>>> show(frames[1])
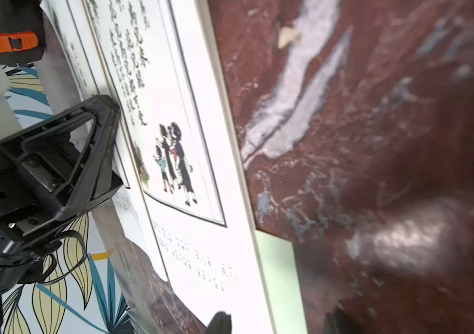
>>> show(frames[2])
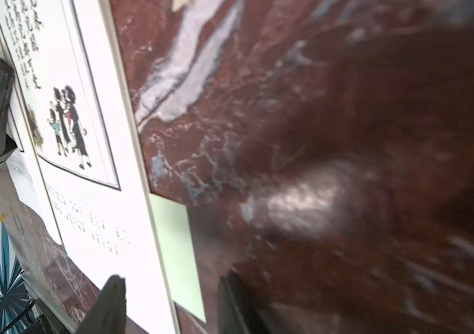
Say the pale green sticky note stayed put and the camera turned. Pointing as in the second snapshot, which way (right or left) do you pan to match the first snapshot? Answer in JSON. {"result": "left"}
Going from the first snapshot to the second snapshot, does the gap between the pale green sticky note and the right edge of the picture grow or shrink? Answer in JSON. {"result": "grow"}
